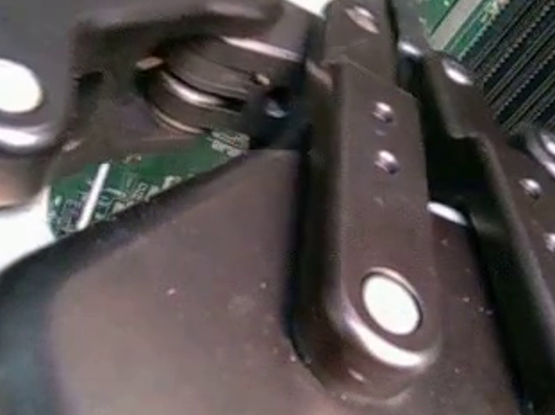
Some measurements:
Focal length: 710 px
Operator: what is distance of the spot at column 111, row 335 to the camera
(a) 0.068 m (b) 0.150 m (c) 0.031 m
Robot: a
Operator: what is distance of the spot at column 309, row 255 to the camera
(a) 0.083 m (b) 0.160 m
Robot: a
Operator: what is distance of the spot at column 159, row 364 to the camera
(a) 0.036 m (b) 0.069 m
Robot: b
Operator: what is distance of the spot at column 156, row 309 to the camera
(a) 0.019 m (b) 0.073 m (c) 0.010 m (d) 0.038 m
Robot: b
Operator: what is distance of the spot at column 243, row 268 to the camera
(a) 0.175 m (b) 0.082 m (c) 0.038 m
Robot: b
